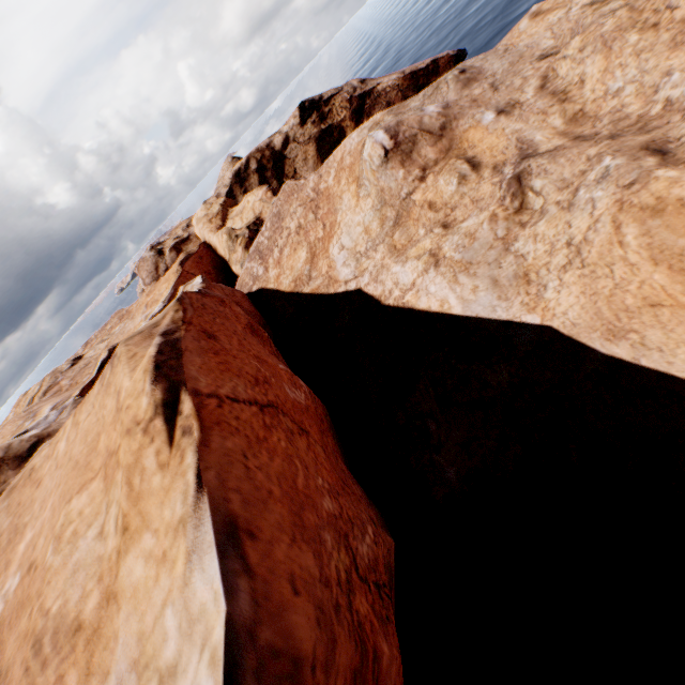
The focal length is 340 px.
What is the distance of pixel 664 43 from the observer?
11211 millimetres

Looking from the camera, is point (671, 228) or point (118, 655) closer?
point (118, 655)

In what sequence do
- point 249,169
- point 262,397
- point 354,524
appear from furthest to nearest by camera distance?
point 249,169 > point 262,397 > point 354,524

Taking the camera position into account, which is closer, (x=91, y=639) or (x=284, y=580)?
(x=284, y=580)

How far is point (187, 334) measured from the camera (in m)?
7.27

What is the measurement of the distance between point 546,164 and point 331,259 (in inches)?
454

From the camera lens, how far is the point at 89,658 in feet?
12.7

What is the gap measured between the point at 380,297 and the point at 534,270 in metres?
7.02

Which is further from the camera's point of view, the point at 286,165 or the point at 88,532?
the point at 286,165

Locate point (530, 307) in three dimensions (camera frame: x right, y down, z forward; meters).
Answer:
(6.12, -1.13, 11.16)

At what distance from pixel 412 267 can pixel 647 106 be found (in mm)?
9139

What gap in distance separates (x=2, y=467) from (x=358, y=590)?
67.8ft

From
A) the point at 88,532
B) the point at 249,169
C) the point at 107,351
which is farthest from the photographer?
the point at 249,169

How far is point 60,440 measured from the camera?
766 cm

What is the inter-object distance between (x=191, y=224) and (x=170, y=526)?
7103cm

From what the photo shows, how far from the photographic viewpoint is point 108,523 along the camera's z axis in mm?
4871

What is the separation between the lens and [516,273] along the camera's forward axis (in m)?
11.9

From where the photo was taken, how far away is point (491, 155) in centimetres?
1488

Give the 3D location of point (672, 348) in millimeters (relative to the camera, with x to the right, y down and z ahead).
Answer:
(8119, 145, 8422)

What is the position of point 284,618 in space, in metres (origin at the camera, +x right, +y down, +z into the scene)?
(-0.53, 2.50, 3.11)

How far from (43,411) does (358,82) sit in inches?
1952

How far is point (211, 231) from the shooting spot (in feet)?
120

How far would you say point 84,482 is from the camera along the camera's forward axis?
592 cm
